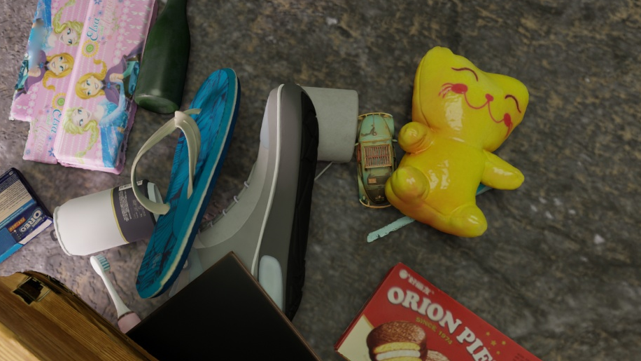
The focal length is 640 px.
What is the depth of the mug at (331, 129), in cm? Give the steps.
Edge pixels: (331, 88), (331, 162)
Physical size across the line of sight ≈ 8.3 cm
Size in the image = 162 − 88 = 74 px
Depth = focal length × physical size ÷ size in the image = 640 × 8.3 ÷ 74 = 71.8 cm
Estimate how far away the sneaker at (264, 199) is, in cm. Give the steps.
Edge pixels: (301, 88), (262, 287)
Physical size across the line of sight ≈ 21.1 cm
Size in the image = √((301 − 262)² + (287 − 88)²) = 203 px
Depth = focal length × physical size ÷ size in the image = 640 × 21.1 ÷ 203 = 66.5 cm
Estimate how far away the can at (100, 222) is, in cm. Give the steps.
Edge pixels: (53, 230), (162, 200)
Physical size across the line of sight ≈ 12.8 cm
Size in the image = √((162 − 53)² + (230 − 200)²) = 113 px
Depth = focal length × physical size ÷ size in the image = 640 × 12.8 ÷ 113 = 72.5 cm
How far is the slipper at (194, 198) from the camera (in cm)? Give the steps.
Edge pixels: (216, 70), (152, 298)
Physical size across the line of sight ≈ 24.3 cm
Size in the image = √((216 − 152)² + (298 − 70)²) = 237 px
Depth = focal length × physical size ÷ size in the image = 640 × 24.3 ÷ 237 = 65.6 cm
